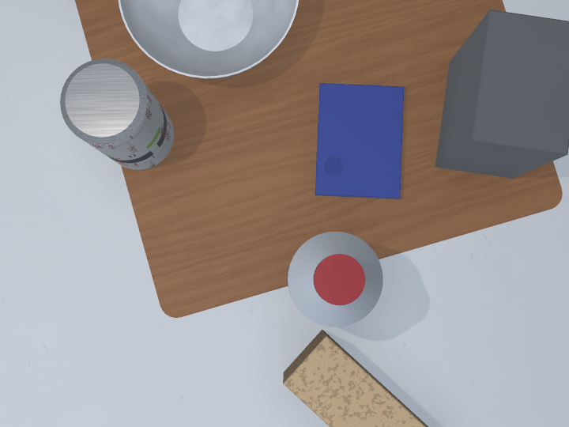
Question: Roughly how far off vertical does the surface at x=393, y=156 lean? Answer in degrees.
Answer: 90°

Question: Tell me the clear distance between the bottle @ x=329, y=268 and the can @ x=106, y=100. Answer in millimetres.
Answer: 121 mm

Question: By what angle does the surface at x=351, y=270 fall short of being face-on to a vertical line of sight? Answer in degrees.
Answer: 0°

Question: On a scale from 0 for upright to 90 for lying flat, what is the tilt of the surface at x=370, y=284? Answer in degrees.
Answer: 31°

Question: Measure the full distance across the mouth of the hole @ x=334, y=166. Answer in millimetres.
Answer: 14 mm

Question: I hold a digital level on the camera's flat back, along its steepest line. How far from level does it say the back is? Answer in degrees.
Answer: 4°

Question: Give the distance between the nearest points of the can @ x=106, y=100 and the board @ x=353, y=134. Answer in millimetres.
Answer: 108 mm

